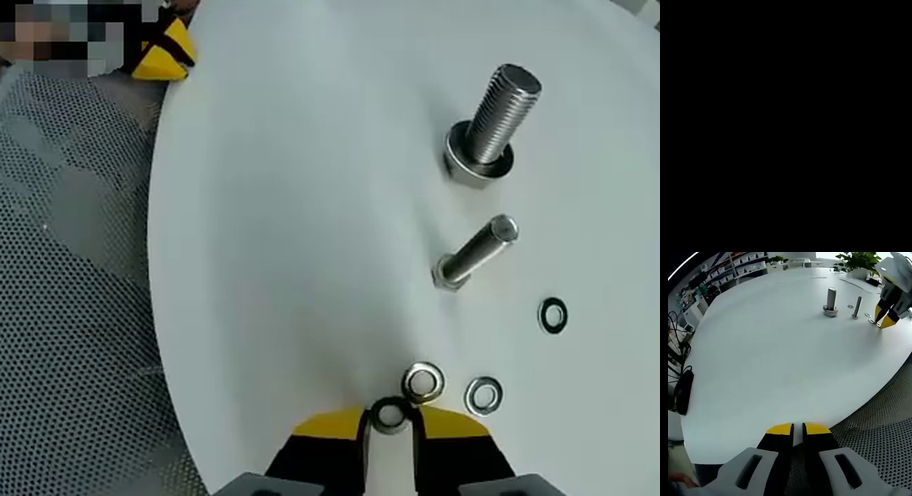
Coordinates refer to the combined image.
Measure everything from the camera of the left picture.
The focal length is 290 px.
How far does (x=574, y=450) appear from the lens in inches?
3.51

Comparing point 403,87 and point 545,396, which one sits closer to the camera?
point 545,396

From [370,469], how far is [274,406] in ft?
0.18

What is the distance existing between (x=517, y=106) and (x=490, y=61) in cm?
13.7

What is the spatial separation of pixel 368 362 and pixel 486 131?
0.377ft

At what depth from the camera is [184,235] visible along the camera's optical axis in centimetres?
15.5

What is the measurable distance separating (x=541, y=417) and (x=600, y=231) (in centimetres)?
11.8

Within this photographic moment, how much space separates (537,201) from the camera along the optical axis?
13.4 centimetres

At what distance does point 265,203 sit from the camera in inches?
6.02

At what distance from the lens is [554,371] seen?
0.11 metres

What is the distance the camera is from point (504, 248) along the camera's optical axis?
0.254 feet

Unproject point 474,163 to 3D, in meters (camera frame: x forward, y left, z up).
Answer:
(0.127, -0.068, 0.043)

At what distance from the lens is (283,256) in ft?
0.47

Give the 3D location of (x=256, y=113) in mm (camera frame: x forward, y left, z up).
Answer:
(175, 50, 88)

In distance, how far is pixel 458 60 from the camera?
6.77 inches

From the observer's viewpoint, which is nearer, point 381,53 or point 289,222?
point 289,222

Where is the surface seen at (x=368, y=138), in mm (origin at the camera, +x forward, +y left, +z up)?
(157, -20, 62)

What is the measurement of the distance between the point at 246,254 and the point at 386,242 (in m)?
0.07

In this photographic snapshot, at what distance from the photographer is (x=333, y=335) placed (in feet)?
0.42

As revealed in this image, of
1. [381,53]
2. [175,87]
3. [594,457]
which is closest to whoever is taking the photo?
[594,457]

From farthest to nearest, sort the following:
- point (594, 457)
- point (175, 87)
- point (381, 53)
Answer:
point (175, 87) → point (381, 53) → point (594, 457)

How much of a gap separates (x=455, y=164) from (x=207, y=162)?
143 mm
